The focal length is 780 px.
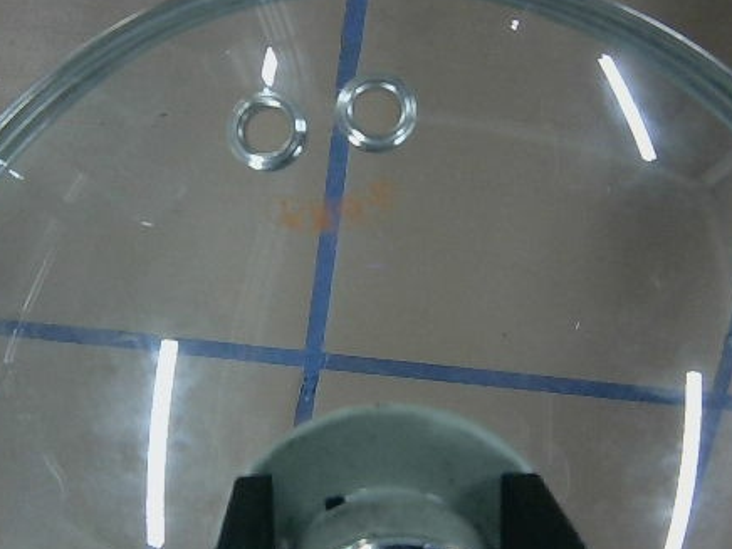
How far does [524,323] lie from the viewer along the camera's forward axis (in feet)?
1.44

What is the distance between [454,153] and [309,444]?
0.28 m

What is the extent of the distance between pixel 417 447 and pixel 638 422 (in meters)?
0.34

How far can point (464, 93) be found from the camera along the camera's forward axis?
395mm

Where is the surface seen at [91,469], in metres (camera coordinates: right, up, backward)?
(-0.146, -0.104, -0.414)

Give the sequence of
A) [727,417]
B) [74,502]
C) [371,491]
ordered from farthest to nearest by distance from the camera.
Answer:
[727,417] → [74,502] → [371,491]

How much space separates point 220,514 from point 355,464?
281 mm

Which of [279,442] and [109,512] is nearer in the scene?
[279,442]

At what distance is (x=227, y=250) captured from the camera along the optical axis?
40.6 centimetres

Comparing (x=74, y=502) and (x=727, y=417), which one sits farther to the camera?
(x=727, y=417)

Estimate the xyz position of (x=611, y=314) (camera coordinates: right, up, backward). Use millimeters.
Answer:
(138, -22, -443)

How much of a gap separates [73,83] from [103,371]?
0.815 feet

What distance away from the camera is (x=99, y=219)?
364 mm

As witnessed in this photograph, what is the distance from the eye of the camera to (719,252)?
17.01 inches

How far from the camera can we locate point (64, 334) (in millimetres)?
411

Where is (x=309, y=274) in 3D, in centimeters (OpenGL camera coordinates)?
(-3.1, 0.0, -42.5)

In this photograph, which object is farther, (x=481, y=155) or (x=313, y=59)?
(x=481, y=155)

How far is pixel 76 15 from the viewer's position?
14.84 inches

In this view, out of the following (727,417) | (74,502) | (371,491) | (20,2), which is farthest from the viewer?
(727,417)

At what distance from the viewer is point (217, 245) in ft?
1.32

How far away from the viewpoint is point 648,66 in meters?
0.21

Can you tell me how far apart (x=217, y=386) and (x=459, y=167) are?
0.595ft

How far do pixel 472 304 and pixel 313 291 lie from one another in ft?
0.29
